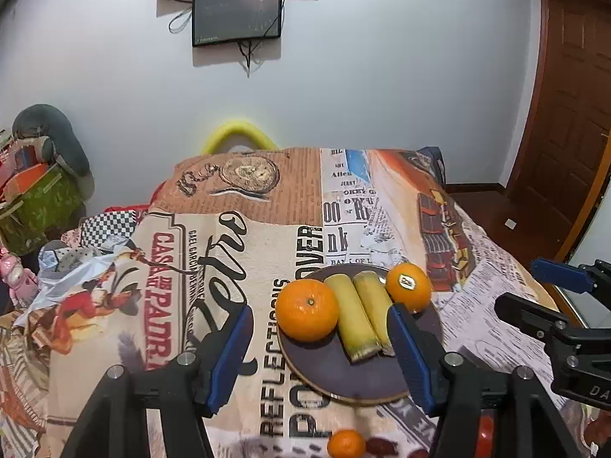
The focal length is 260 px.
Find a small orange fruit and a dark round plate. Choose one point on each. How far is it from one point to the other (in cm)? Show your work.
Small orange fruit: at (307, 308), depth ≈ 25.0 cm
Dark round plate: at (376, 381), depth ≈ 24.2 cm
Gap across the image ≈ 10.8 cm
Depth gap = 25.0 - 24.2 = 0.8 cm
Total distance = √(gap across the image² + depth gap²) = √(10.8² + 0.8²) = 10.8 cm
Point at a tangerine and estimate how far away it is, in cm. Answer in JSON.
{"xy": [345, 444], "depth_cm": 17.4}
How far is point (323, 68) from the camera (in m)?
1.077
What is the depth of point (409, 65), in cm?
114.2
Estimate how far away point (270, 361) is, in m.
0.256
